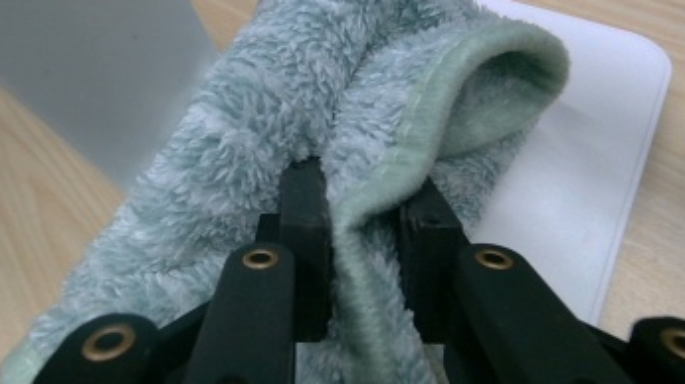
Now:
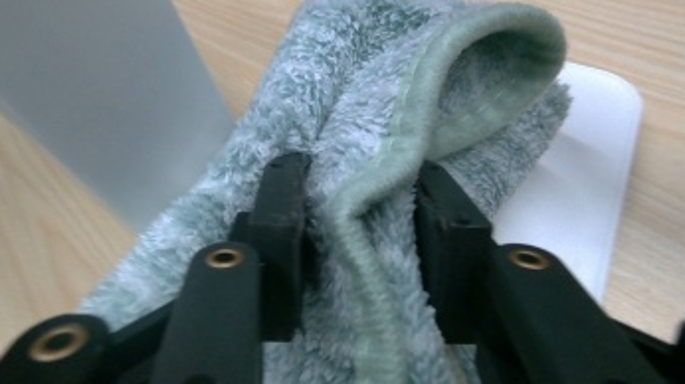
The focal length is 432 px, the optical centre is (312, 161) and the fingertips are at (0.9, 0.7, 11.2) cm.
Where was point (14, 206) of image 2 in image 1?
[4, 165]
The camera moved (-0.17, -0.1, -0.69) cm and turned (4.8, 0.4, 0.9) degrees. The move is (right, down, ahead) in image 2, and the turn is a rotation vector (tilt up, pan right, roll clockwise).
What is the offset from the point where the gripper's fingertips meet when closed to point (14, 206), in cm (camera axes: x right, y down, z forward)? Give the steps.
Match in image 1: (4, 165)
Lens distortion: small
Corrected for the turn = (4, 165) rotated by (-4.8, -0.4, -0.9) degrees = (-2, 206)
Shift in x = -2 − 14 = -16 px
Pixels from centre = -2 − 312 = -314 px
Depth = (focal length × move right − pixels from centre × move ahead) / shift = (432 × (-0.17) − (-314) × (-0.69)) / (-16) = (-73.44 − 216.66) / (-16) = -290.1 / (-16) = 18.1 cm
Right of the camera = (x − centre x) × depth / focal length = (14 − 312) × 18.1 / 432 = -12.5 cm
Down from the camera = (y − centre y) × depth / focal length = (206 − 161) × 18.1 / 432 = 1.9 cm
Offset = (right, down, depth) − fingertips = (-12.5, 1.9, 18.1) − (0.9, 0.7, 11.2) = (-13.4, 1.2, 6.9) cm
Between the fingers? no
